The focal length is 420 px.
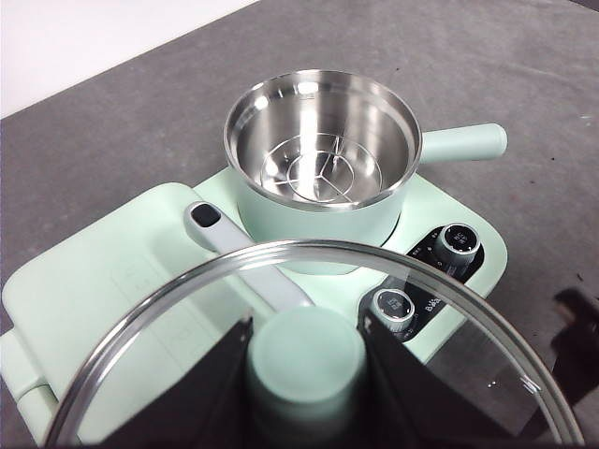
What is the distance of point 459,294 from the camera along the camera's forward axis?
0.542 ft

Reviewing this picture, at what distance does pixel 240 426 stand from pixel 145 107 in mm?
550

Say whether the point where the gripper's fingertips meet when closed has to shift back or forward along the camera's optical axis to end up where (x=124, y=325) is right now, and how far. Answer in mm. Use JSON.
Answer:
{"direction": "forward", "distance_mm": 35}

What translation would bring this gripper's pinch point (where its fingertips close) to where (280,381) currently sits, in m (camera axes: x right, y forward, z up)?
(-0.007, -0.028, -0.005)

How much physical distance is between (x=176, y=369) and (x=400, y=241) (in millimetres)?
211

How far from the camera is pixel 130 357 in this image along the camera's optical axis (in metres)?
0.29

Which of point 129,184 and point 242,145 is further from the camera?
point 129,184

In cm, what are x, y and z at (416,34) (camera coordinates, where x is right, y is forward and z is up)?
(17.3, 67.4, 30.1)

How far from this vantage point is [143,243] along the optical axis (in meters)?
0.34

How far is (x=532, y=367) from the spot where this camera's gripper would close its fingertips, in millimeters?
82

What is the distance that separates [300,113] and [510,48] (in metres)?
0.44

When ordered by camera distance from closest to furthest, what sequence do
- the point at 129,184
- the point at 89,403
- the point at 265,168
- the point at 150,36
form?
the point at 89,403 → the point at 265,168 → the point at 129,184 → the point at 150,36

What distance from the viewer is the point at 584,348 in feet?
1.25

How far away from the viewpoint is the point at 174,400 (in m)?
0.08

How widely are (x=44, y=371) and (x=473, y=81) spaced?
1.970ft

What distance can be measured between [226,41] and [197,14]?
2.57 inches

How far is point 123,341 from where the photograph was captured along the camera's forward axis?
15.8 cm

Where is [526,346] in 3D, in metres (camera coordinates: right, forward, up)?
(0.077, 0.149, -0.043)

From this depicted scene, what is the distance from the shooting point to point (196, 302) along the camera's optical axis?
30.9cm

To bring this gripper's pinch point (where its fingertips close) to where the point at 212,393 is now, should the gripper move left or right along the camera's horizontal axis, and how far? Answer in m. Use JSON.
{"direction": "left", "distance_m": 0.019}

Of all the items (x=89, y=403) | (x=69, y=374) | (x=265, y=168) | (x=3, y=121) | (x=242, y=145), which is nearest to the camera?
(x=89, y=403)

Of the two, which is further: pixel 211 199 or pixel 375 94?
pixel 211 199

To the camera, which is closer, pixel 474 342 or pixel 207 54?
pixel 474 342

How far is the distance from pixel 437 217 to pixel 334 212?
0.14 metres

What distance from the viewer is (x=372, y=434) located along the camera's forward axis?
0.311ft

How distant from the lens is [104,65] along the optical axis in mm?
611

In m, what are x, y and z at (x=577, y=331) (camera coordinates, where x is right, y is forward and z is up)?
(0.247, 0.391, -0.098)
